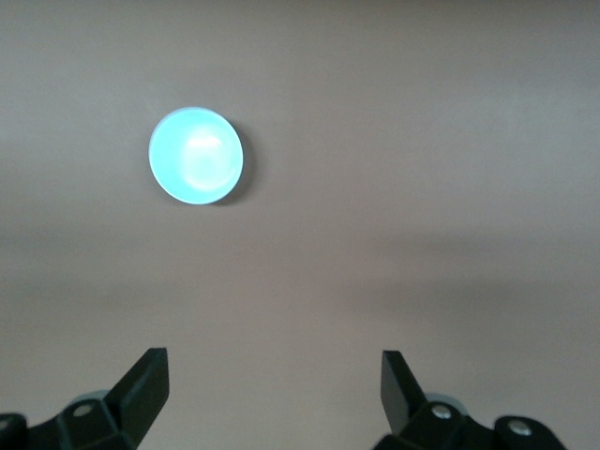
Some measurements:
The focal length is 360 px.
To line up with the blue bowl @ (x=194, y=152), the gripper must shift left.
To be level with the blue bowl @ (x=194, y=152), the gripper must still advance 35.0cm.
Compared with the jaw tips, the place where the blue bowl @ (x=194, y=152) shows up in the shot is higher.
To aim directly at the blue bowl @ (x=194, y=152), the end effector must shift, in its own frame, up.
